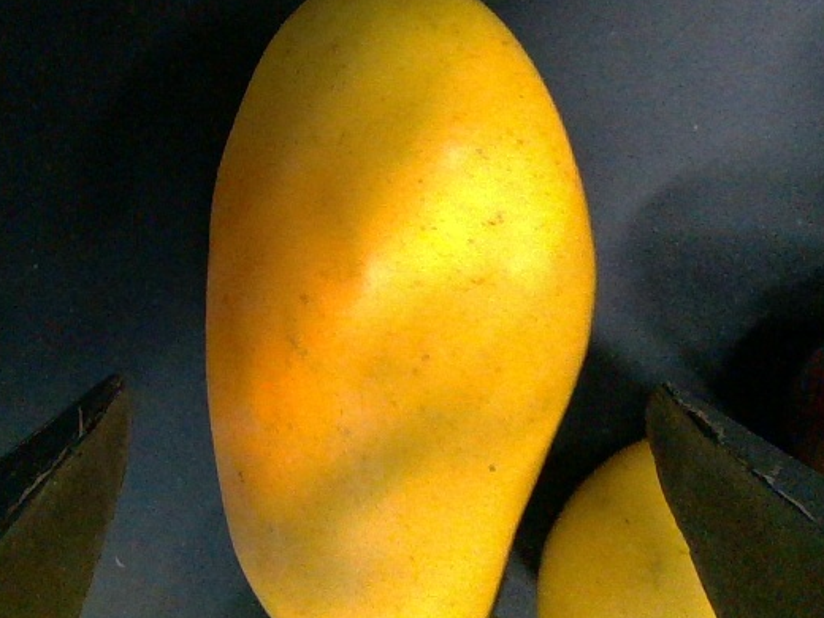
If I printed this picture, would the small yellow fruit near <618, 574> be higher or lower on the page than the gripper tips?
Lower.
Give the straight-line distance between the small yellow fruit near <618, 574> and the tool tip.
About 53 mm.
